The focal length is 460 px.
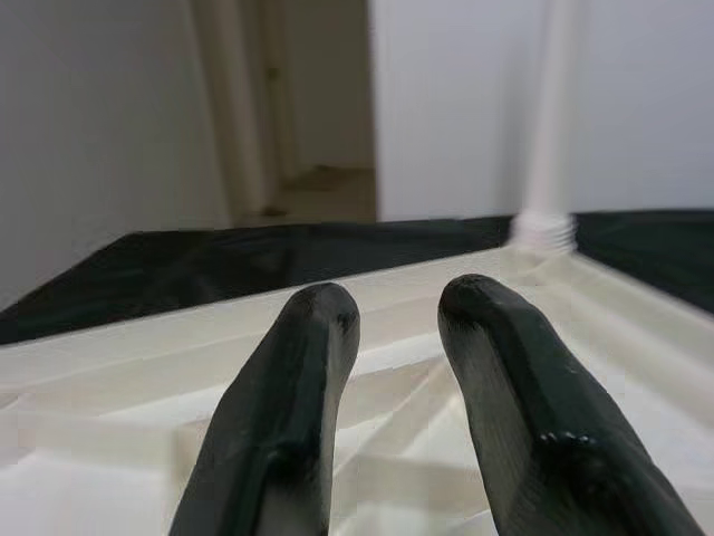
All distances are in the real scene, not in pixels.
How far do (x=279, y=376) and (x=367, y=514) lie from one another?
172mm

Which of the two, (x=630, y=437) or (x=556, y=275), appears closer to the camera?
(x=630, y=437)

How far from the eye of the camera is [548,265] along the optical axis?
1.278ft

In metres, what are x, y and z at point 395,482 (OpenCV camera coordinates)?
(0.015, 0.102, 0.217)

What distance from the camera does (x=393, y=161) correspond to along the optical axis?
58.7 centimetres

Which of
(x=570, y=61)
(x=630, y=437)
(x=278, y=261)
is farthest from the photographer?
(x=278, y=261)

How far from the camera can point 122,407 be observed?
0.870 ft

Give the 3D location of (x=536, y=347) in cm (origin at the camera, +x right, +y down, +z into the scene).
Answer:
(2.5, 1.2, 6.7)

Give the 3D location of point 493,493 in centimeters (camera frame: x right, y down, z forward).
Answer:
(2.1, 3.6, 7.4)

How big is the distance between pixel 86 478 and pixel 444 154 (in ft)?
1.601

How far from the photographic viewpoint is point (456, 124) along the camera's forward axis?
0.557m

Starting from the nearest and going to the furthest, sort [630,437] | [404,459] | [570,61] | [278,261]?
[630,437], [404,459], [570,61], [278,261]

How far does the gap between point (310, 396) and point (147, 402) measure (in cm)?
24.8

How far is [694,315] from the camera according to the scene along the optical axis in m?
0.304

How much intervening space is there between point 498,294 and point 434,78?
1.692 ft

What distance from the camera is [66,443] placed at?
24.8 cm

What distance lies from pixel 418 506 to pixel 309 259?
1.036 feet

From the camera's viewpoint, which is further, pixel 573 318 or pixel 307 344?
pixel 573 318

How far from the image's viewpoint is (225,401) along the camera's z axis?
0.066m

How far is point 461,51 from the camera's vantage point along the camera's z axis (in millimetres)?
525

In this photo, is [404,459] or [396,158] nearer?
[404,459]

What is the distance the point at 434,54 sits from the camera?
53.0 cm

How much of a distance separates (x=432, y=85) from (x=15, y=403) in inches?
19.63
